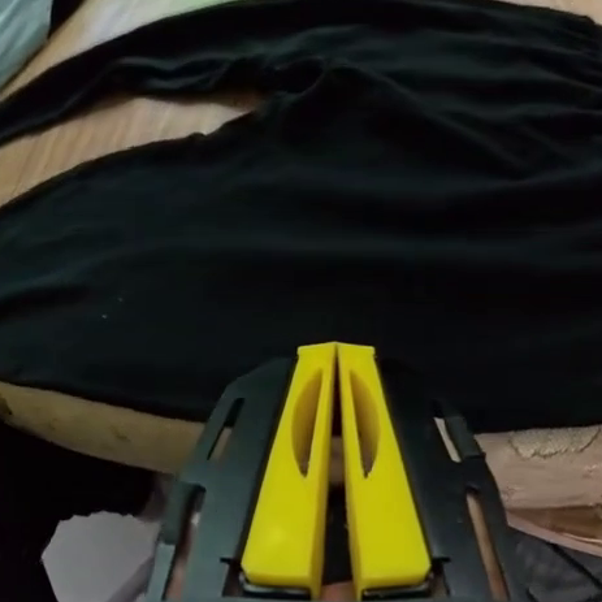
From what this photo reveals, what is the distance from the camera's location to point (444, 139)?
0.789 ft

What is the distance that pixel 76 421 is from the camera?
278 millimetres

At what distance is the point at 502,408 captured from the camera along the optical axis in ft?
0.592

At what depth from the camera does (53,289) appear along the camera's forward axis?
0.279 metres

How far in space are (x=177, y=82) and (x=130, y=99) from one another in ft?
0.217

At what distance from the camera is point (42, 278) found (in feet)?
0.946

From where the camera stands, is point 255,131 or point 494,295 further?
point 255,131

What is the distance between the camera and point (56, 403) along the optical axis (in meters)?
0.275

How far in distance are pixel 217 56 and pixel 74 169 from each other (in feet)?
0.598

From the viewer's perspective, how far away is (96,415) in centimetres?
26.3

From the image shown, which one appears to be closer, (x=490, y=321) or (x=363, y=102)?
(x=490, y=321)

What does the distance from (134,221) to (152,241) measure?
0.105 ft

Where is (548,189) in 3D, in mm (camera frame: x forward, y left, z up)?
(213, -168, 86)

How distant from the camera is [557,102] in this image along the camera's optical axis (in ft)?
0.763

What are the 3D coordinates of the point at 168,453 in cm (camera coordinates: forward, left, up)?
(25.9, 10.7, -11.4)

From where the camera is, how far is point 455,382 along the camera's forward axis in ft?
0.627

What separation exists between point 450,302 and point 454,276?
0.055 feet

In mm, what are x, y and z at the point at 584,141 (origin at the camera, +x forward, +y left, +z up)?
(214, -210, 135)

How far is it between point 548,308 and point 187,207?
0.850 feet

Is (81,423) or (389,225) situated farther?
(81,423)

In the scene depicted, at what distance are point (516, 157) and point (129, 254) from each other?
0.293 metres
